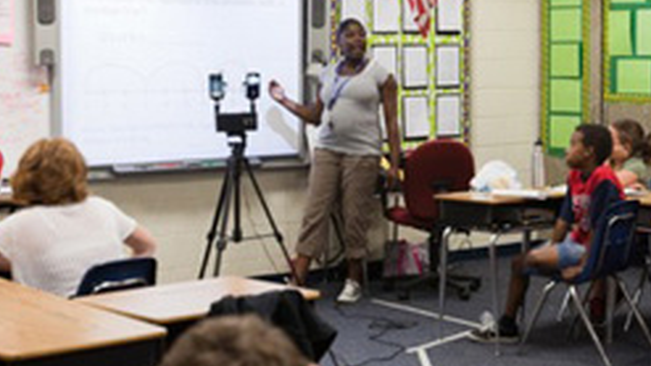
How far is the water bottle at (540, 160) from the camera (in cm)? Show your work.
Edges: (538, 138), (538, 188)
True size ≈ 31.4 cm
Size in pixels = 188 - 138 = 50 px
Focal length ≈ 1290 px
Depth = focal length · true size / size in pixels = 1290 · 31.4 / 50 = 810.1 cm
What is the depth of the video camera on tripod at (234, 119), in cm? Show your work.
Edges: (246, 75), (245, 136)
True size ≈ 35.9 cm
Size in pixels = √((246 - 245)² + (136 - 75)²) = 61 px
Depth = focal length · true size / size in pixels = 1290 · 35.9 / 61 = 759.2 cm
